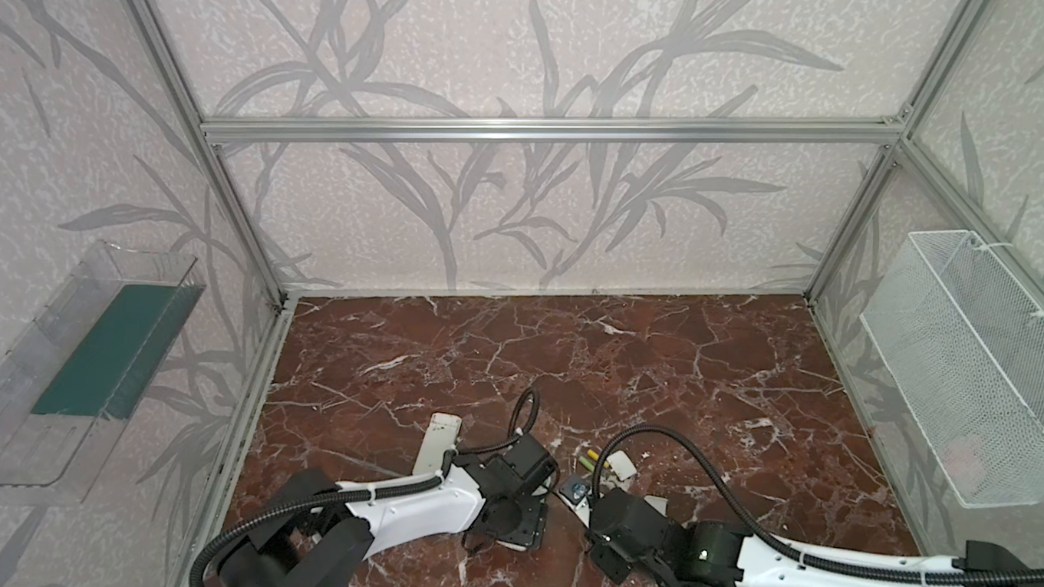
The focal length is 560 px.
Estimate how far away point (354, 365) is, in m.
1.127
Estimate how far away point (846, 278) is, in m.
1.191
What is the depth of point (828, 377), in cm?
111.1
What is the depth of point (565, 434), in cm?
102.7
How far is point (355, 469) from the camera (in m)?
0.987
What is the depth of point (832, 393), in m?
1.089
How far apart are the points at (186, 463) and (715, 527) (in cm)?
86.4
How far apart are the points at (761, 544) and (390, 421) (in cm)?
68.3
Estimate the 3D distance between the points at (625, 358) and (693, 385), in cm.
14.0
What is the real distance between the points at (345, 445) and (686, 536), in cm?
62.9
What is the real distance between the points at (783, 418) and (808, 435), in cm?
4.9
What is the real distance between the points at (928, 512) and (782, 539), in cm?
59.7
